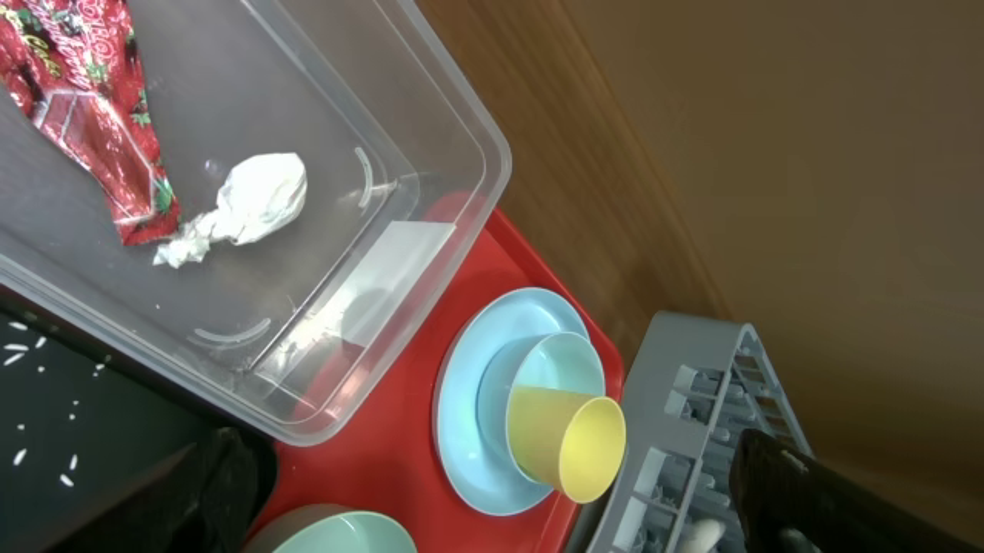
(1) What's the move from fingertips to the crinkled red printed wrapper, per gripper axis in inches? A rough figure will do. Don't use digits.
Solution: Seven inches left, two inches up, six inches forward
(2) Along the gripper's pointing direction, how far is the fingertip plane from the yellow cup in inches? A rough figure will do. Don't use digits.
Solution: Seven inches
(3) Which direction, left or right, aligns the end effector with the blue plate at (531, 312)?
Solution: Right
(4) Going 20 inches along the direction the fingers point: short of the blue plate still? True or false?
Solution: False
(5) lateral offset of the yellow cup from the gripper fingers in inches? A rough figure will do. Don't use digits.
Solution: Two inches right
